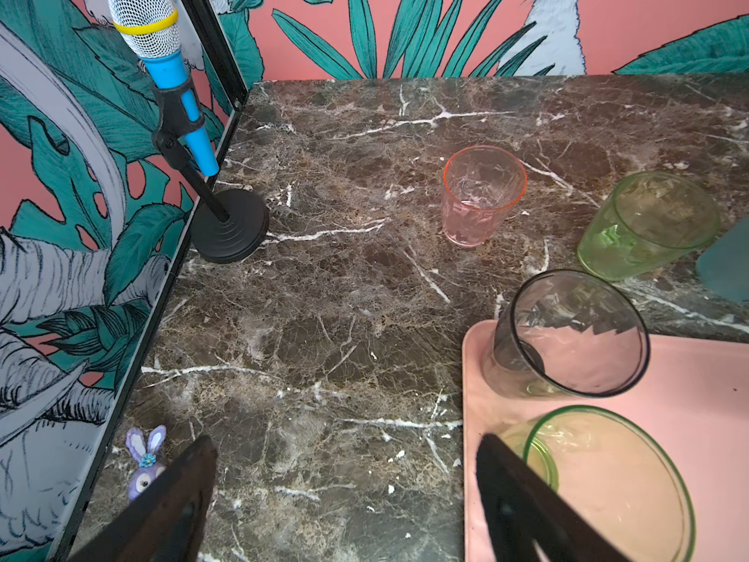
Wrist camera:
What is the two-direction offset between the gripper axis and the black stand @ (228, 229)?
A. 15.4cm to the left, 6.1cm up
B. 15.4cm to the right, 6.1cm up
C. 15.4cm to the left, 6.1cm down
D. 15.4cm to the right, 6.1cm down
C
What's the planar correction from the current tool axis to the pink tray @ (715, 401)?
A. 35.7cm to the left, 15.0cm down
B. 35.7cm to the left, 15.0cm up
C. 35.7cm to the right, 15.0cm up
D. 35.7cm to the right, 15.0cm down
D
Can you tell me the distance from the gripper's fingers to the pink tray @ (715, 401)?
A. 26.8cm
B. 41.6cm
B
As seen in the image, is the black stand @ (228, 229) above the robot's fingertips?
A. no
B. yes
B
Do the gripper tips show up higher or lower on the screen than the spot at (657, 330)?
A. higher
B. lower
B
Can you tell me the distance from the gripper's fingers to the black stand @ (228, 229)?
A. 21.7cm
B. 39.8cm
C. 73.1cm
B
